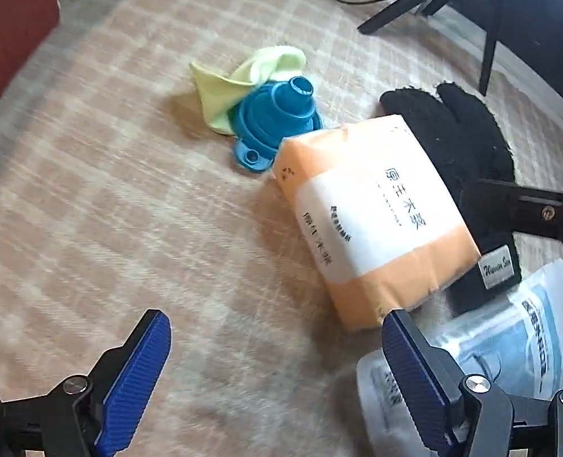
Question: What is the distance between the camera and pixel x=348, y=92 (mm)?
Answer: 272 mm

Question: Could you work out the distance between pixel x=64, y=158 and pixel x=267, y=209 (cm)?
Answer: 13.0 cm

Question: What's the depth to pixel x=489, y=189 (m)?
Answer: 0.119 m

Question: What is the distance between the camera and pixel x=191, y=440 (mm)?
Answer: 146 mm

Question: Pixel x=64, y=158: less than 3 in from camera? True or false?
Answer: False

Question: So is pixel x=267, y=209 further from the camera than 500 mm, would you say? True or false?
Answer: False

